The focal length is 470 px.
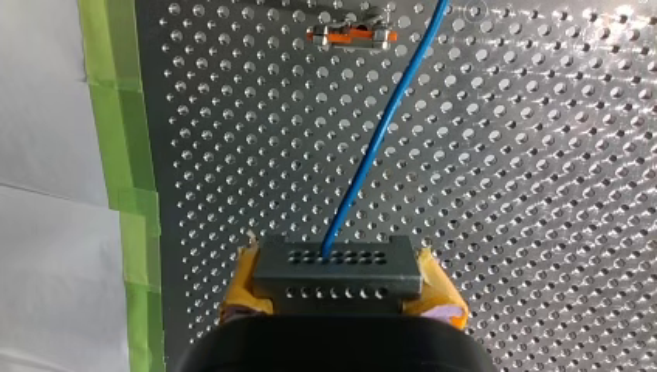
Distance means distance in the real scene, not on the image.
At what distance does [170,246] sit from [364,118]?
0.232 m

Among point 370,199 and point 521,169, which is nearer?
point 521,169

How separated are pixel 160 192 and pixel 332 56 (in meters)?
0.205

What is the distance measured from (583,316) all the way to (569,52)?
234 millimetres

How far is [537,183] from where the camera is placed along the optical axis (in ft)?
1.249

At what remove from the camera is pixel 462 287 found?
429mm

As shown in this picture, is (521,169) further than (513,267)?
No

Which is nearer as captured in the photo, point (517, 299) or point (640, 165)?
point (640, 165)

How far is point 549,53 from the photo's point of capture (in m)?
0.342

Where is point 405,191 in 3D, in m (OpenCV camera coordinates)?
(0.064, -0.007, 0.400)

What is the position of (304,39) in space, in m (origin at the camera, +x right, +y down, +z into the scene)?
(-0.020, -0.124, 0.364)

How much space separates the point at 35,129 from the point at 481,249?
1.377 feet

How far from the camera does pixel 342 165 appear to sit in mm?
400

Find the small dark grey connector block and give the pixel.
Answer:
(336, 272)

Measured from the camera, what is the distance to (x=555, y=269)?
0.408 metres

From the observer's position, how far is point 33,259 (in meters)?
0.502

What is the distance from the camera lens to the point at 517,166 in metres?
0.378

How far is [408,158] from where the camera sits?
0.388 meters
